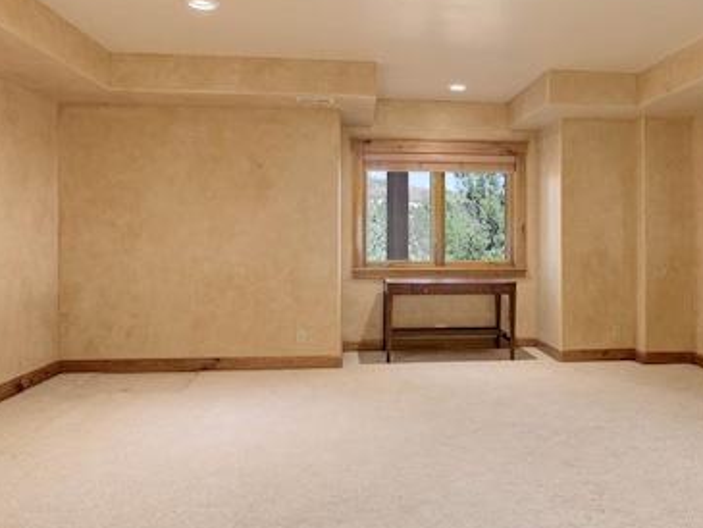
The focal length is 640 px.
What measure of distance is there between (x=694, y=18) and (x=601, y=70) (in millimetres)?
1277

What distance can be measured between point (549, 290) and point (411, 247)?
1568 millimetres

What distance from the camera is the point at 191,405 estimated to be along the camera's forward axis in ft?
15.1

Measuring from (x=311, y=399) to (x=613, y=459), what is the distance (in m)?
2.21

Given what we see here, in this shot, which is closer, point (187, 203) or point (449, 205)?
point (187, 203)

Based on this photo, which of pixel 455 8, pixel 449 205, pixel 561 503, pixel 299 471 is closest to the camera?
pixel 561 503

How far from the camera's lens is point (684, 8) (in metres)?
3.61

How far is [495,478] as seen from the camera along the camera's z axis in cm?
296

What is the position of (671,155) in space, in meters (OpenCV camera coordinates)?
(2.90, -0.99, 5.46)

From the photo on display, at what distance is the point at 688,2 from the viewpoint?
139 inches

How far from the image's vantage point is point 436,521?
2549mm

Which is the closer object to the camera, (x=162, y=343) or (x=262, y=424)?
(x=262, y=424)

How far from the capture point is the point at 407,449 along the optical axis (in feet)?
11.3

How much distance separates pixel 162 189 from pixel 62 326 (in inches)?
55.1

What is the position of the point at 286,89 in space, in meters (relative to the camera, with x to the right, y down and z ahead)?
(-0.48, -1.35, 5.10)

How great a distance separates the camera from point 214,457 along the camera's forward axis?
136 inches

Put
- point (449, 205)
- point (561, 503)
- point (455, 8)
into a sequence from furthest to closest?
point (449, 205), point (455, 8), point (561, 503)

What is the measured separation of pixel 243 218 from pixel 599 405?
3325 millimetres

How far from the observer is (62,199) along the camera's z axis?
18.9 feet

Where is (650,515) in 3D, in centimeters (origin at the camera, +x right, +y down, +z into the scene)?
(121, 102, 245)

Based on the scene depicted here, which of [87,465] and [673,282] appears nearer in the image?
[87,465]

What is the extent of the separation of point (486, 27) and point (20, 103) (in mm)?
3430

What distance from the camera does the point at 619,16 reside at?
12.5 feet
